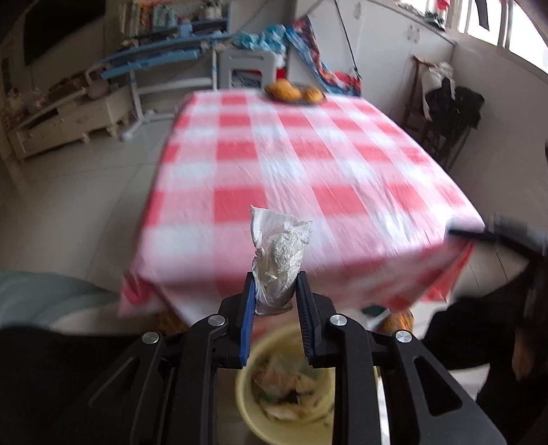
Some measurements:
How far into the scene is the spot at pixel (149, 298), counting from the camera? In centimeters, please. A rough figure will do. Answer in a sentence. From the viewpoint of this photo, the spot at pixel (149, 298) is 19 centimeters away.
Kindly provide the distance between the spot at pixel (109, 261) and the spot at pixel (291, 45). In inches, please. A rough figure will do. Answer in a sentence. Measured point to point, the spot at pixel (109, 261) and the spot at pixel (291, 45) are 56 inches apart.
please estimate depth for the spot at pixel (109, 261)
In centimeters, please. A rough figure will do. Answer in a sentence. The camera sees the spot at pixel (109, 261) at a depth of 61 centimeters.
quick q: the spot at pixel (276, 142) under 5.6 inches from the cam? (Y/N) N
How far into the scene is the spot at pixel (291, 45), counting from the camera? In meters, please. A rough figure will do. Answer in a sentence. The z-distance from the camera to the spot at pixel (291, 45) is 0.98 meters.
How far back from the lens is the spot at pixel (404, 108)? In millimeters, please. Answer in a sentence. The distance from the camera to the spot at pixel (404, 108) is 1294 millimeters.
